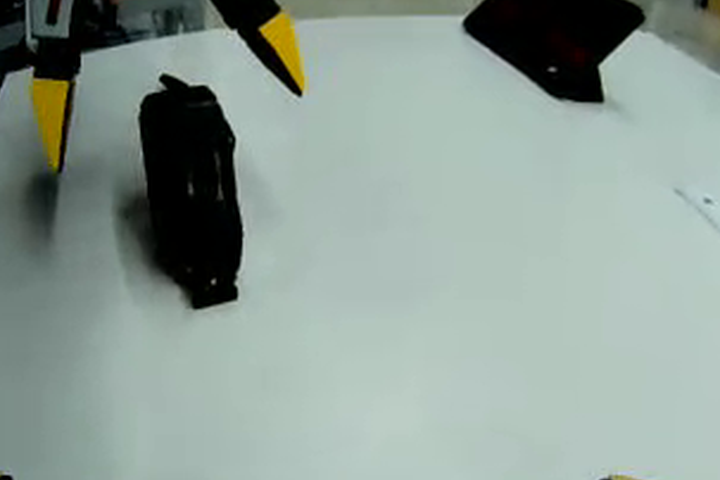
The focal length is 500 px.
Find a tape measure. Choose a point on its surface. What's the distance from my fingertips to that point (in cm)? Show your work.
Where the fingertips would meet: pixel (318, 463), depth ≈ 12.5 cm
Tape measure: pixel (191, 191), depth ≈ 23.7 cm
Ahead = object depth - fingertip depth = 23.7 - 12.5 = 11.2 cm
Right of the fingertips ≈ -5.8 cm
Down from the fingertips ≈ -8.2 cm
Straight-line distance = √(ahead² + right² + down²) = √(11.2² + (-5.8)² + (-8.2)²) = 15.0 cm
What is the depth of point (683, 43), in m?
3.02
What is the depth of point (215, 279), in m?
0.25
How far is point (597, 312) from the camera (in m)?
0.26
